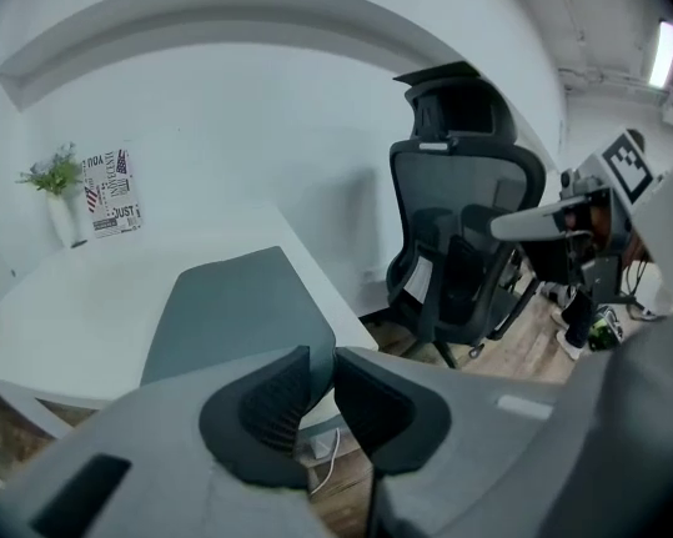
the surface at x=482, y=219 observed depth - 42 centimeters
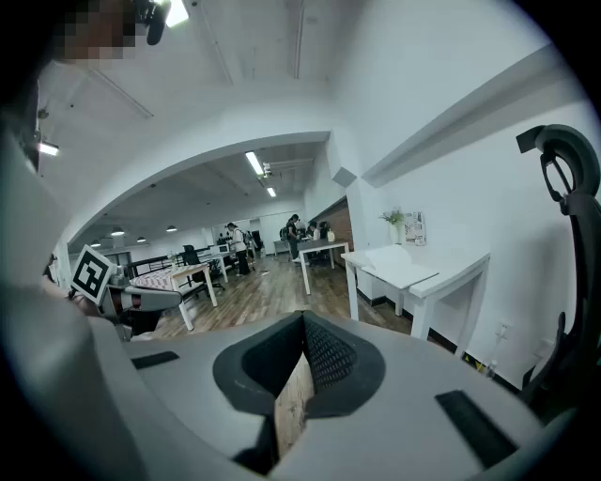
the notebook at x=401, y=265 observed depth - 57 centimeters
